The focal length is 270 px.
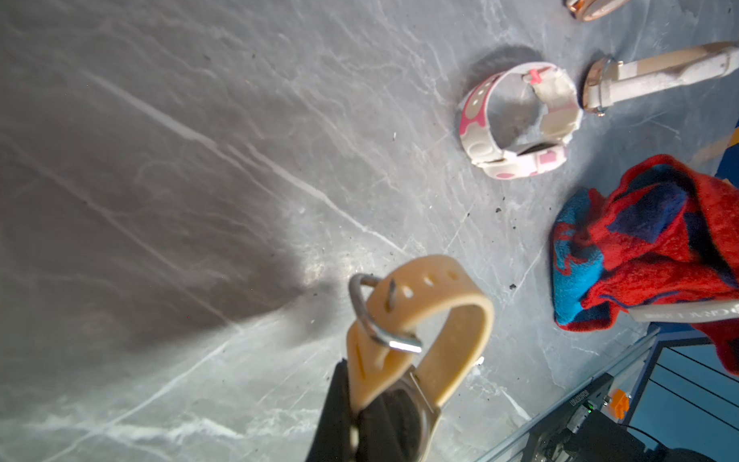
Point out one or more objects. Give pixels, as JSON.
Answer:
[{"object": "cream-strapped watch", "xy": [420, 311]}]

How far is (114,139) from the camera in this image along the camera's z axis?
69 millimetres

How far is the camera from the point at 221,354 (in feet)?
0.341

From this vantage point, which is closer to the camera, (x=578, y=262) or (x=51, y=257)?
(x=51, y=257)

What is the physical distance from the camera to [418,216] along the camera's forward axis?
13.6 cm

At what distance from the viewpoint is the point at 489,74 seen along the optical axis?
0.434 feet

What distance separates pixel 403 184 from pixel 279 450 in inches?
5.40

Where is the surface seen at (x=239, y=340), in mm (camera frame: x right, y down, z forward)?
(-52, 41, 106)

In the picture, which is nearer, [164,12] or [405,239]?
[164,12]

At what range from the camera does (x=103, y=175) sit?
7.0cm

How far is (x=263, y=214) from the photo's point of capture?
0.316ft

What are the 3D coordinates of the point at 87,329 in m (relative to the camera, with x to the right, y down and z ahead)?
(-0.086, 0.028, 0.079)

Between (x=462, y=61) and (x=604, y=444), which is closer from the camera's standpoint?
(x=462, y=61)

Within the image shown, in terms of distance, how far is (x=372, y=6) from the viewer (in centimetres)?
9.4

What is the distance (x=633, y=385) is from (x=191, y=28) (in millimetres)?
824

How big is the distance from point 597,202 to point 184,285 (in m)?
0.264

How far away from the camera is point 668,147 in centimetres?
28.4

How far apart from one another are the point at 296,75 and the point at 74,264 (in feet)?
0.276
